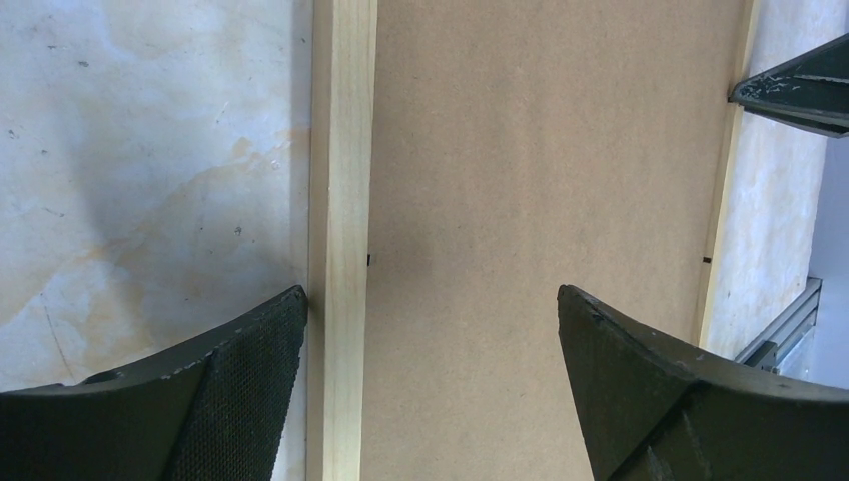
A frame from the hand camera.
Question: Euclidean distance, fingertips → the brown board at pixel 550,99? Measure in inches. Return JSON.
Answer: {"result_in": 4.7}

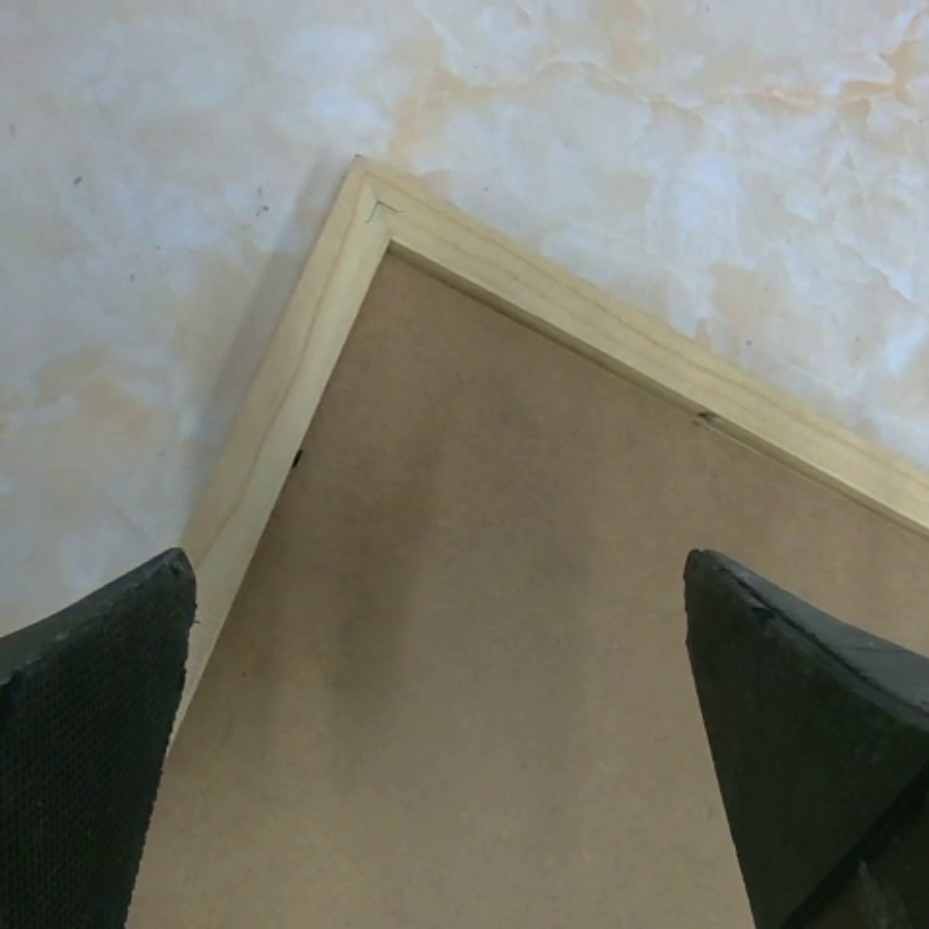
Question: Euclidean distance, fingertips → the brown board at pixel 440,765? Measure in inches. Return JSON.
Answer: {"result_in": 3.2}

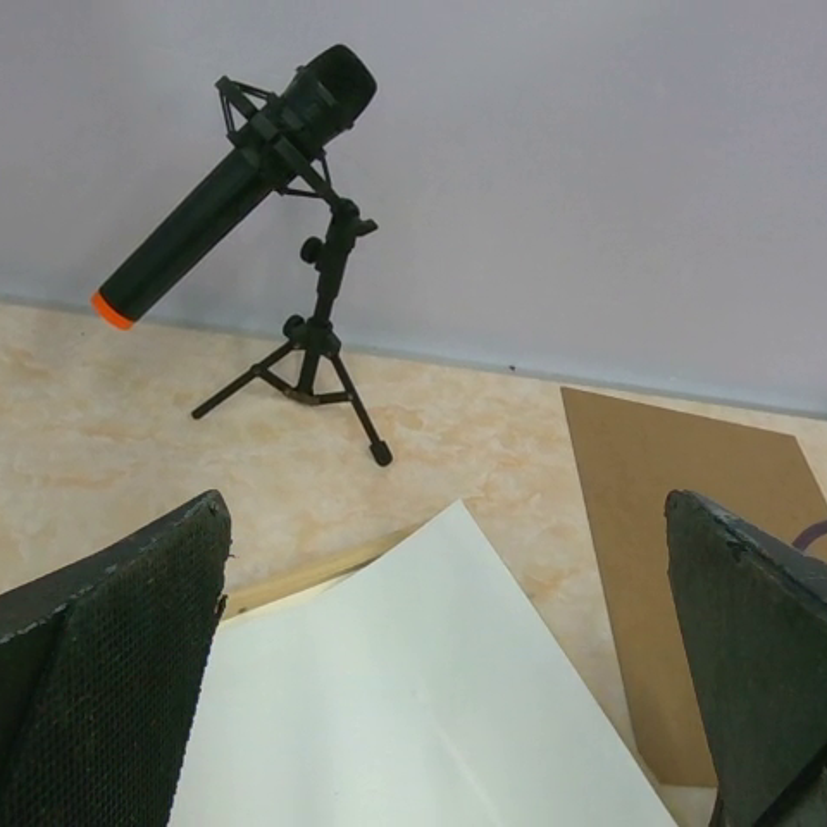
Question: Euclidean distance, fingertips → the white sheet at pixel 397,710? Measure in inches. Return JSON.
Answer: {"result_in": 15.8}

